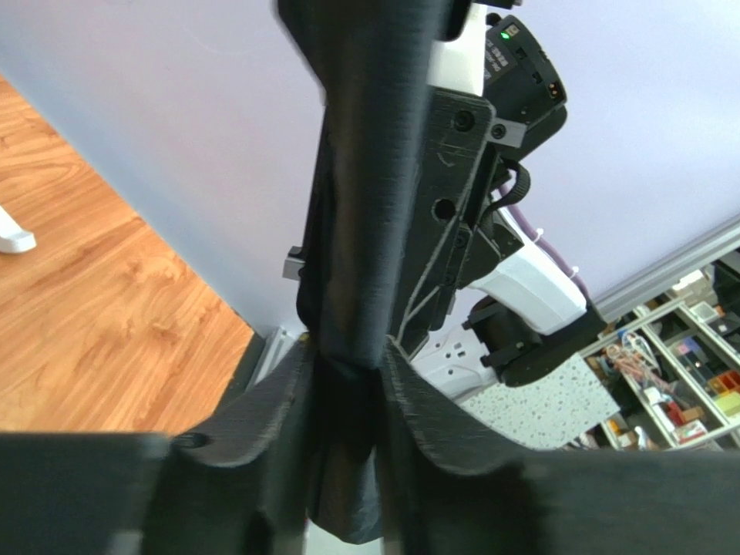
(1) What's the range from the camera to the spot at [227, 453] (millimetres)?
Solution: 64 millimetres
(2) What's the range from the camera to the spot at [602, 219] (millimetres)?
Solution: 771 millimetres
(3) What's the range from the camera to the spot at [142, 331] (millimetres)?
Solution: 623 millimetres
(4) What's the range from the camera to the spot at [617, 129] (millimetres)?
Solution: 718 millimetres
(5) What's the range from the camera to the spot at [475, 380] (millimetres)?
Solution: 535 millimetres
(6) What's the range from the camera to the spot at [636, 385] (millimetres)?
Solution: 4567 millimetres
